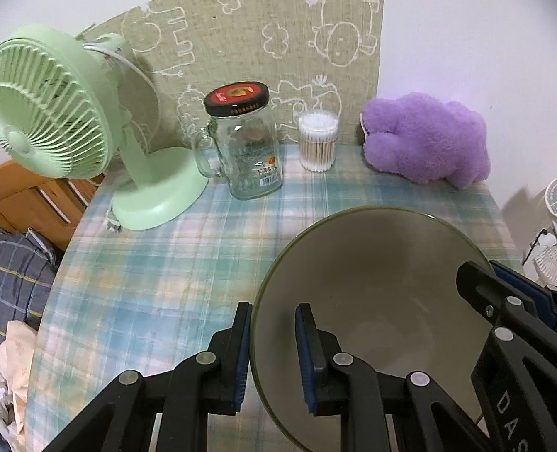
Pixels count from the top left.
Operator: At which pixel can you see a plaid-covered table, and how far away, in inches? (Use None if it's out of view.)
Robot: x=171, y=269, 11.2 inches
Operator: Estimate the distance between the camera and the large bowl seen at x=386, y=286. Use inches. Leave out the unit. (Use None if it's out of view.)
Robot: 5.6
Operator: Range to point x=324, y=92 in inches? Leave out the unit.
Robot: 13.5
Operator: Point to the purple plush toy. (Use None if it's out of view.)
Robot: x=428, y=137
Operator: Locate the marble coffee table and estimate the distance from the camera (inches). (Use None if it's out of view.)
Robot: None
